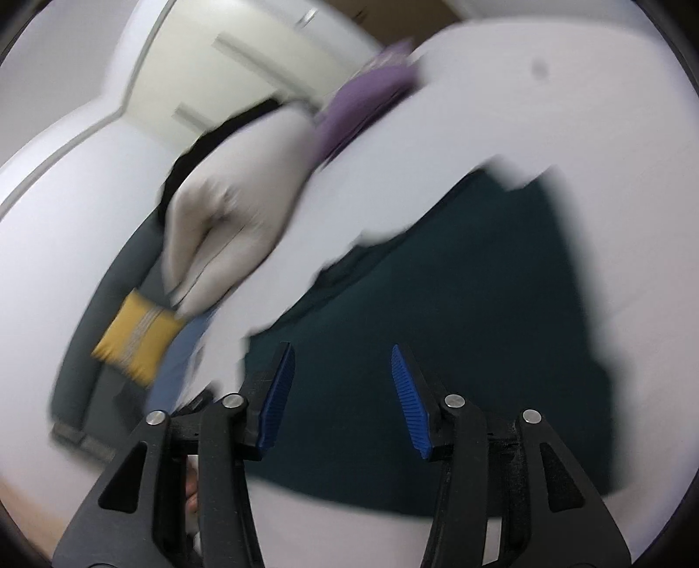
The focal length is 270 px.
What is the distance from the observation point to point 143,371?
1.214 metres

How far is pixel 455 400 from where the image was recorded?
0.269 feet

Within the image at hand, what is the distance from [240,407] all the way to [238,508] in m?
0.039

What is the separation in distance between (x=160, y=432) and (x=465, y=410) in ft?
0.326

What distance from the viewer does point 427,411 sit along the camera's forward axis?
0.261 feet

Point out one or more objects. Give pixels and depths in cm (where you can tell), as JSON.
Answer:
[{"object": "grey sofa", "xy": [100, 306]}, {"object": "yellow cushion", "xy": [135, 341], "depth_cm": 124.0}]

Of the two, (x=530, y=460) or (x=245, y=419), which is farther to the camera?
(x=245, y=419)

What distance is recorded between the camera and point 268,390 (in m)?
0.089

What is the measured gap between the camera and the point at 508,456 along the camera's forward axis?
60mm

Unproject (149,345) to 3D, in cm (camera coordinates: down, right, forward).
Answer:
(31.3, -119.3, 127.7)

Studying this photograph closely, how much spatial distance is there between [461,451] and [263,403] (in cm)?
6.4

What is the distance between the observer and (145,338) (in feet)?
4.196

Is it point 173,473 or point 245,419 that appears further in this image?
point 245,419

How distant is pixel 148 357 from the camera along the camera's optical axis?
1.253 m

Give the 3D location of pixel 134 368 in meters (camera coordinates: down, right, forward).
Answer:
(0.448, -1.276, 1.190)

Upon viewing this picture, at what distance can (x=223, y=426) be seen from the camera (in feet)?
0.223

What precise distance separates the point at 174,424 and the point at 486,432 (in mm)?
100
